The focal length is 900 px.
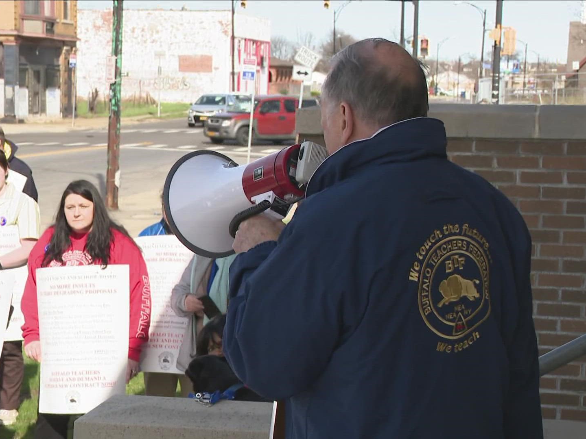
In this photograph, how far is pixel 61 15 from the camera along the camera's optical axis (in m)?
48.2

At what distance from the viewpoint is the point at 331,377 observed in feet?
6.37

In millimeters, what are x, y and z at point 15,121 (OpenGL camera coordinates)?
(-13699, 4838, -44115)

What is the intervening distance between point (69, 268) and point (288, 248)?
331cm

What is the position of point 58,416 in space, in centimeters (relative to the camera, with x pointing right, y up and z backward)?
(-136, -114, -518)

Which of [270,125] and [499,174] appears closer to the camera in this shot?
[499,174]

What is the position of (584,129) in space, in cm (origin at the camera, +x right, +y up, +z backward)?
(151, 47, -476)

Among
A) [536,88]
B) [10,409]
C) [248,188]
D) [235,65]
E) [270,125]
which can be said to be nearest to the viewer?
[248,188]

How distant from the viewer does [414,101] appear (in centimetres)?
202

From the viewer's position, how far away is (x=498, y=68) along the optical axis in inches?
1324

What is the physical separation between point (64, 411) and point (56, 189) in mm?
14037

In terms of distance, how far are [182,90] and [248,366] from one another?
72.6 m

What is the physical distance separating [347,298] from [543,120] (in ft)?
10.6

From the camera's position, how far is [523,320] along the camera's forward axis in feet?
7.20

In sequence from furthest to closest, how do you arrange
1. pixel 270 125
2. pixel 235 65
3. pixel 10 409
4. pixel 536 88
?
1. pixel 235 65
2. pixel 536 88
3. pixel 270 125
4. pixel 10 409

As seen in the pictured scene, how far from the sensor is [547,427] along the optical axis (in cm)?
478

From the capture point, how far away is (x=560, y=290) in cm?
486

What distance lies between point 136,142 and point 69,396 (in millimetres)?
28615

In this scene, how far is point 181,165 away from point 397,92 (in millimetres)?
835

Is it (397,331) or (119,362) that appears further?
(119,362)

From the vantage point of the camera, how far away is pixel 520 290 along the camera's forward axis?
2.17 meters

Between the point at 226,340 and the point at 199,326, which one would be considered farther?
the point at 199,326

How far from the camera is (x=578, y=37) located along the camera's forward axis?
229 ft
